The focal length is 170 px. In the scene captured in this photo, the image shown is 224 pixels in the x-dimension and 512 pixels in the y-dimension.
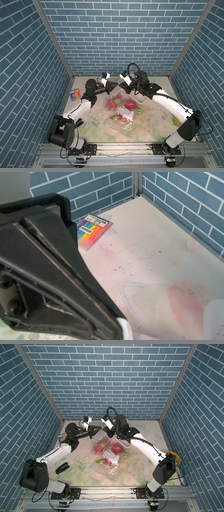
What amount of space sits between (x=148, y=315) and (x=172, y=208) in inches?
15.52

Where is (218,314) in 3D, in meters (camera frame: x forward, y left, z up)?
(0.316, -0.209, -0.107)

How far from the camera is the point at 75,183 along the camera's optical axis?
0.635 meters

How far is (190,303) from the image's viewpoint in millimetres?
419

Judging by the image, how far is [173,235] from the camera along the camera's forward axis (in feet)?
1.858

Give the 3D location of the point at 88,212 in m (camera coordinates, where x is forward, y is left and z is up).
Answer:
(0.736, 0.091, 0.167)

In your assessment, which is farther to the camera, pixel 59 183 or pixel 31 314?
pixel 59 183

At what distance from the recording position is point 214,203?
467 millimetres

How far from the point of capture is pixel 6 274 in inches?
3.45

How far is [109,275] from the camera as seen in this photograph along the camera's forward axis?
1.631 ft

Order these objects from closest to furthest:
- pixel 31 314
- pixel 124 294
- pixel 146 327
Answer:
1. pixel 31 314
2. pixel 146 327
3. pixel 124 294

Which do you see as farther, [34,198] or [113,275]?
[113,275]

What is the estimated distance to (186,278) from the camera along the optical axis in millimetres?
462

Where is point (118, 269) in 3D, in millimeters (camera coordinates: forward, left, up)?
(506, -22, -39)

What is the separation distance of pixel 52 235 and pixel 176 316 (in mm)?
394

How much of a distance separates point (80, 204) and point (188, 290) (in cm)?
49.3

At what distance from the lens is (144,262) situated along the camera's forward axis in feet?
1.674

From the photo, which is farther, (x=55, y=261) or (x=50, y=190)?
(x=50, y=190)

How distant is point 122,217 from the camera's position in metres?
0.646

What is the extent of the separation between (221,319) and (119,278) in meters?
0.262

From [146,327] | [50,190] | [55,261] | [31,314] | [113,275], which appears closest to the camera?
[55,261]

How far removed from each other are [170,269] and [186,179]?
0.872 feet

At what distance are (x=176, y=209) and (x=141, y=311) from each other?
377 mm
